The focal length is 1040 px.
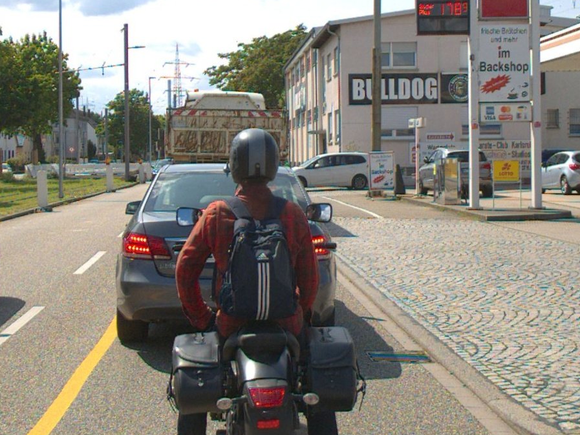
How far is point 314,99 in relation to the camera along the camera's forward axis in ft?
208

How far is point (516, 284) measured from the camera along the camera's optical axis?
1217 cm

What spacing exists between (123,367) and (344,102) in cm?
4254

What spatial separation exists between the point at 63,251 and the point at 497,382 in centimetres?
1125

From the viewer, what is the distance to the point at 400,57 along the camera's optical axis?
4991cm

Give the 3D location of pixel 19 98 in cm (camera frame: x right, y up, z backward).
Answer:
(-1893, 793, -7216)

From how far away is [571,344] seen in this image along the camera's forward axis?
8.59 m

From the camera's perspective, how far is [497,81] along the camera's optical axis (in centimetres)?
2584

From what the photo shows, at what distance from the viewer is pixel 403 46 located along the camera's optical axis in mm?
49786

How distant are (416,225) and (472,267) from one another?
8.27 meters

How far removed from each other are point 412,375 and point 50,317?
4017 mm

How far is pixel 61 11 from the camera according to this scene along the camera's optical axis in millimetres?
40953

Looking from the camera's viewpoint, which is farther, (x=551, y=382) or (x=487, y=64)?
(x=487, y=64)

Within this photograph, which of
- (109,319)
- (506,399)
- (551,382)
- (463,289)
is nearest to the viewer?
(506,399)

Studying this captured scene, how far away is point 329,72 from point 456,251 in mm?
40206

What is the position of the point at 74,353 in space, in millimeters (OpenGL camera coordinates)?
(-1724, -1037, -8338)

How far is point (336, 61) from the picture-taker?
2071 inches

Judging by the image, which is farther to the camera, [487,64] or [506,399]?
[487,64]

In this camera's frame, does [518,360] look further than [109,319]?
No

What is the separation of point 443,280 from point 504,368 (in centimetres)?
508

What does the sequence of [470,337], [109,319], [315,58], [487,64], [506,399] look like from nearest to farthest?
[506,399], [470,337], [109,319], [487,64], [315,58]

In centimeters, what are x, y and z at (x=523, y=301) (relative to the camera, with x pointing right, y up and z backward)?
(240, -82, -1091)

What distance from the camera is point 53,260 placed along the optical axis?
15556 mm
